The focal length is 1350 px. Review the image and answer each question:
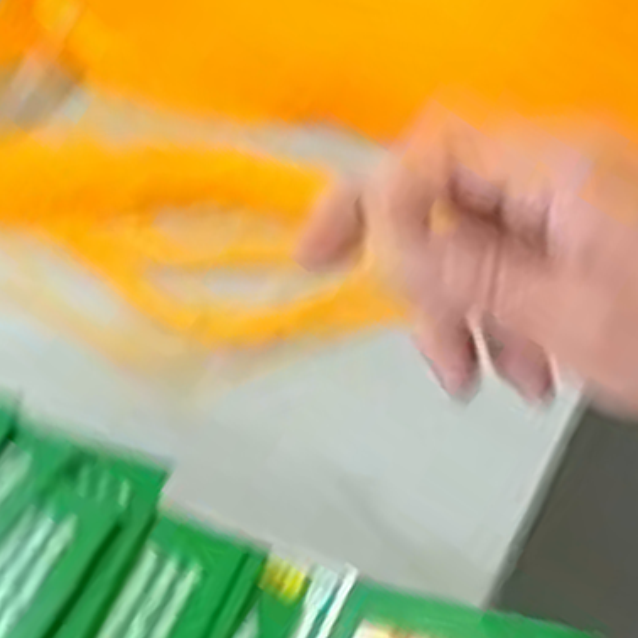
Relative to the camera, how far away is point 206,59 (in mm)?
673

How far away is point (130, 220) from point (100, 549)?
0.730ft

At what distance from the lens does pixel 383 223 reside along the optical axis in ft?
1.166

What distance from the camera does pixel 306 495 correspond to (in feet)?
1.728

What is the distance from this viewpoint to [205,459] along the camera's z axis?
54.0 centimetres

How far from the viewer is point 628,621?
1069mm

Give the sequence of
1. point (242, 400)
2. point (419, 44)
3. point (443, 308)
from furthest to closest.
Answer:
1. point (419, 44)
2. point (242, 400)
3. point (443, 308)

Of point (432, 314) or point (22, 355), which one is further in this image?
point (22, 355)

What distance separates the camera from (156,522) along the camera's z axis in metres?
0.436

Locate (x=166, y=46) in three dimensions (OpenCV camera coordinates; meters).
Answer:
(-0.077, -0.138, 0.677)

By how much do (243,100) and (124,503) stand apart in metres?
0.292

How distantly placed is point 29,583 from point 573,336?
185 millimetres

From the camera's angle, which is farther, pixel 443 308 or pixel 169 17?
pixel 169 17

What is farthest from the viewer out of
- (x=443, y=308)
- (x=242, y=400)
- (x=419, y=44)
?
(x=419, y=44)

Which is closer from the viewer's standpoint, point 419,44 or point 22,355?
point 22,355

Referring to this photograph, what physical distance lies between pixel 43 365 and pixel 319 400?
12.0 cm

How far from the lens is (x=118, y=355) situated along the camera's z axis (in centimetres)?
56.4

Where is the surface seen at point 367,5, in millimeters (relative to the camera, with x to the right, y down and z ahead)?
(23, -152, 651)

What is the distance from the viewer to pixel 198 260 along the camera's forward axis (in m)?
0.597

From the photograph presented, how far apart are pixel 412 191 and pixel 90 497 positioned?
0.516 feet

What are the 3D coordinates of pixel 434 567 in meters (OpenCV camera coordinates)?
(0.043, 0.092, 0.504)

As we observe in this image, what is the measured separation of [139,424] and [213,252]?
3.65 inches

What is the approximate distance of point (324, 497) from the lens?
52.5 centimetres
